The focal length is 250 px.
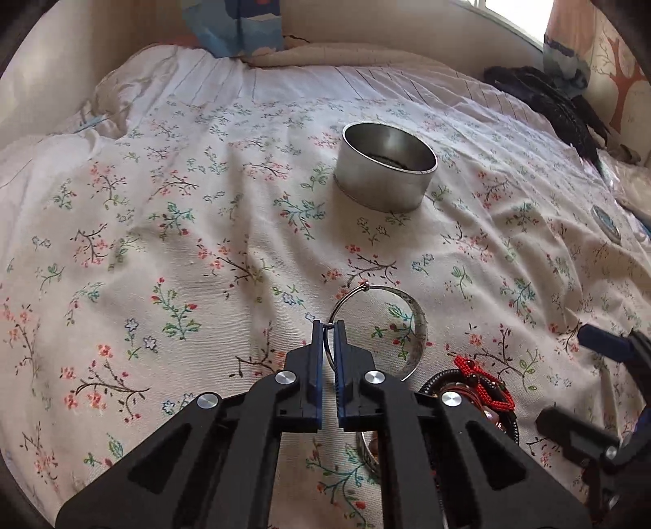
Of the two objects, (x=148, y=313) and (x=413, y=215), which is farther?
(x=413, y=215)

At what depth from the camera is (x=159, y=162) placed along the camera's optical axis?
28.0 centimetres

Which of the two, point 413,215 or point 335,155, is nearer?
point 413,215

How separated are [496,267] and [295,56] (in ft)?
2.692

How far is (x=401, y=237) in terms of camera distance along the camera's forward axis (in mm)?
211

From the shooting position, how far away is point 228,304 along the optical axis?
0.551 feet

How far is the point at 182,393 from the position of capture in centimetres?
12.0

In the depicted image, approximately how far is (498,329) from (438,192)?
165 mm

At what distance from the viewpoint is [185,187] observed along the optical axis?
216mm

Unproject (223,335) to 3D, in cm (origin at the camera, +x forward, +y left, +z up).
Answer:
(15.2, 6.5, -4.6)

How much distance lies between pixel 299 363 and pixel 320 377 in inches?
0.47

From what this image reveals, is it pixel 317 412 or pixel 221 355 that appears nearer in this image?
pixel 317 412

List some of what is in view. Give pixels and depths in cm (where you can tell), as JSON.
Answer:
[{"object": "floral bedspread", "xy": [203, 243], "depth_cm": 19.1}, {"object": "silver bangle", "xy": [417, 315]}, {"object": "small round lid", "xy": [606, 217]}, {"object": "round metal tin", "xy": [387, 167], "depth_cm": 19.2}]

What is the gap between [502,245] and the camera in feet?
0.678

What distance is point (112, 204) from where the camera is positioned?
0.643ft

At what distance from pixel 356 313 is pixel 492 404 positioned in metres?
0.109

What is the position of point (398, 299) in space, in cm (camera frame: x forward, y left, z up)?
(17.0, -5.3, -2.4)

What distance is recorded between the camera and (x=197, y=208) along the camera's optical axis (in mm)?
216
